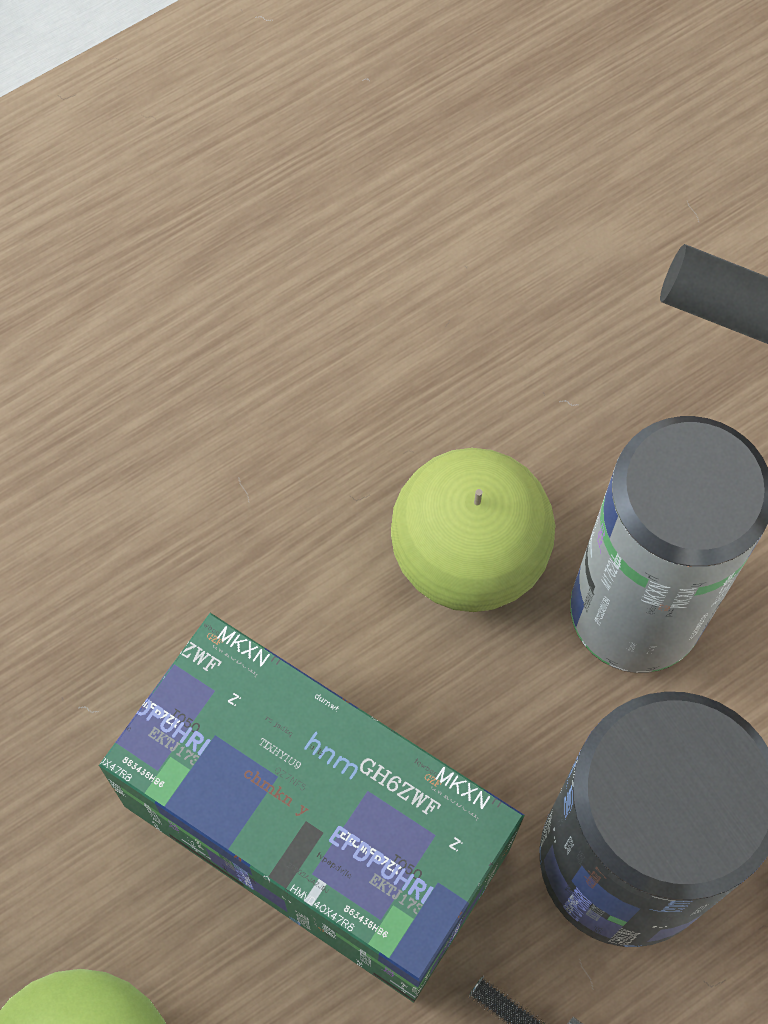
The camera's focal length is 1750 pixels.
From the viewpoint of this photo, the can at (668, 541) is 56.1 centimeters away.
When point (56, 633) and the box at (311, 805) are compared by distance to the camera, the closer is the box at (311, 805).
Point (227, 724) appears at a camera distance of 60.2 centimeters.
